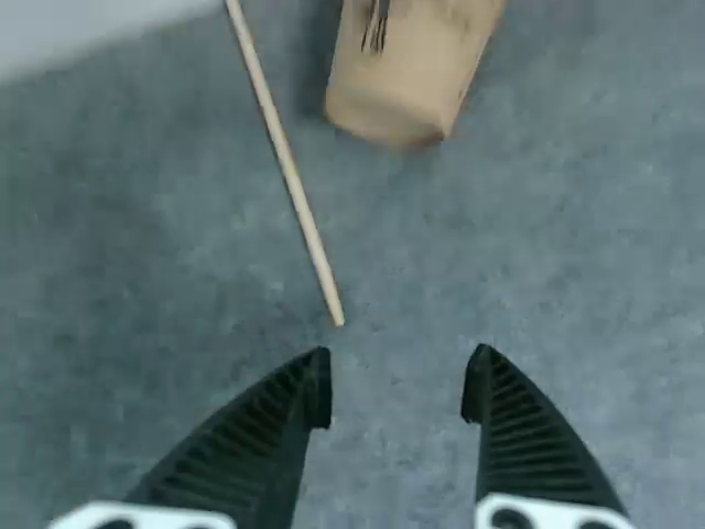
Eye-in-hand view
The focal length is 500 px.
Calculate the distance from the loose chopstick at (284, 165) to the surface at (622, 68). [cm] 16.3 centimetres.
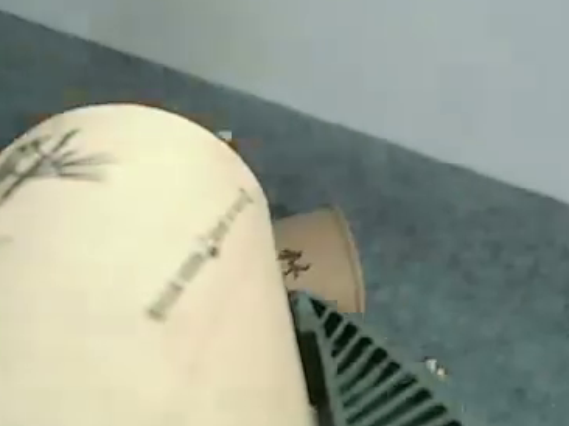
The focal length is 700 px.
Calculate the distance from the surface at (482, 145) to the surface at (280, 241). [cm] 20.3 centimetres.
